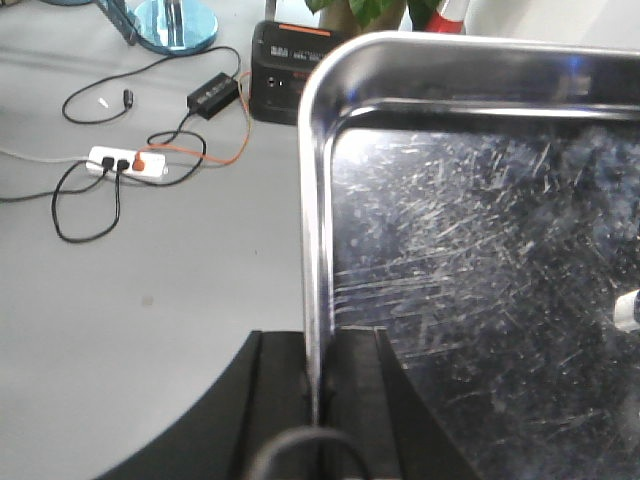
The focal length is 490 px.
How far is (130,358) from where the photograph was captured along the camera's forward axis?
46.39 inches

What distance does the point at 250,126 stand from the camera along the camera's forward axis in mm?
1809

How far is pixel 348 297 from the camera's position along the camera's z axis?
143 mm

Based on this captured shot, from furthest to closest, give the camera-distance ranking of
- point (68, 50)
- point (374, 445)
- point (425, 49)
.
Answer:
point (68, 50) → point (425, 49) → point (374, 445)

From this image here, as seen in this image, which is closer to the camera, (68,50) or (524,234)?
(524,234)

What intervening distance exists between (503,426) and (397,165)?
83mm

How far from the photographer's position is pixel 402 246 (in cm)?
15.1

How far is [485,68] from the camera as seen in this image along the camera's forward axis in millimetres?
185

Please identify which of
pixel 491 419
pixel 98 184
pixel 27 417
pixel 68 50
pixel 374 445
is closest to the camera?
pixel 374 445

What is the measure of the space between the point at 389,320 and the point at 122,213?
1331mm

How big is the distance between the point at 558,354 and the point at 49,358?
1.237 meters

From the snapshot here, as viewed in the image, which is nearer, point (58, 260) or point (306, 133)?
point (306, 133)

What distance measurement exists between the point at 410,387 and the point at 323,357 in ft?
0.066

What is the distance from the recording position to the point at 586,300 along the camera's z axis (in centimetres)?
15.8

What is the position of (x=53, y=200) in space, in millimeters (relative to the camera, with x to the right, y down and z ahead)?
(-684, -47, 1358)

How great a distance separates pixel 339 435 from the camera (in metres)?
0.082

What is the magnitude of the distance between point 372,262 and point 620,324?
0.087 meters

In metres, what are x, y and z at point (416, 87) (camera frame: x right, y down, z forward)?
(0.041, -0.048, 0.183)

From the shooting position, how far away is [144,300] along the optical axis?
1259 millimetres

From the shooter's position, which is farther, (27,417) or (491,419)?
(27,417)

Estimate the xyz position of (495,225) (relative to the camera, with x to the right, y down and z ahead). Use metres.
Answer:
(0.061, 0.002, 0.159)

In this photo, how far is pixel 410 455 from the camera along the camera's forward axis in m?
0.071

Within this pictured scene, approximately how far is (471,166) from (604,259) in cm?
5.3
